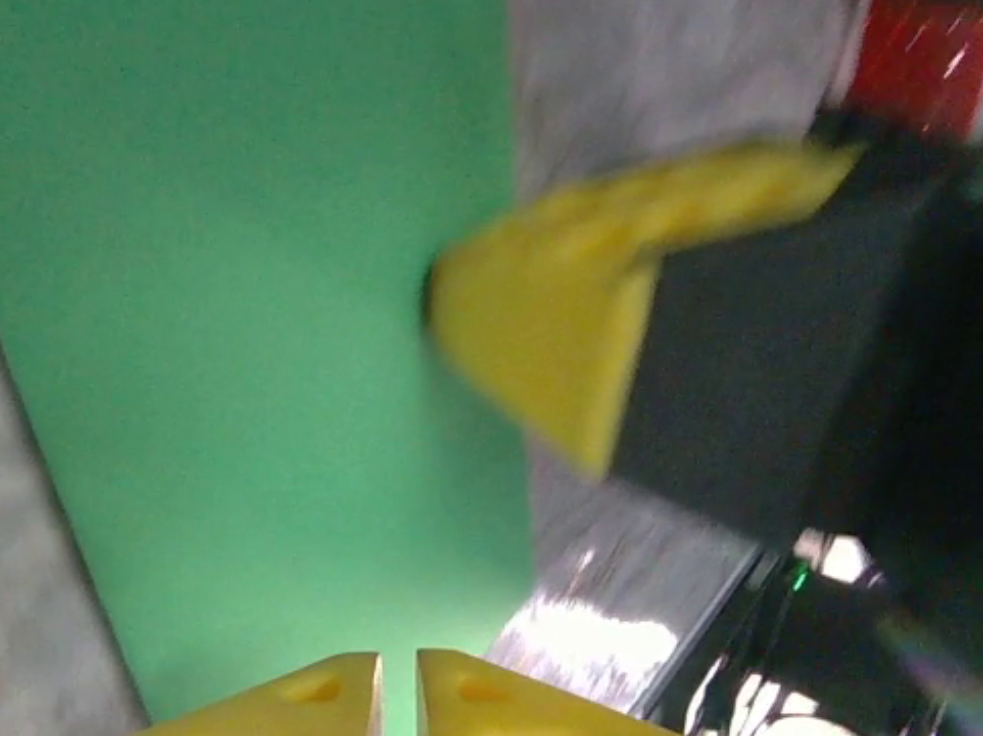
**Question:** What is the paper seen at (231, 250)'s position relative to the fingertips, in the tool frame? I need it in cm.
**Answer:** left by 2.2 centimeters, up by 4.3 centimeters, forward by 3.6 centimeters

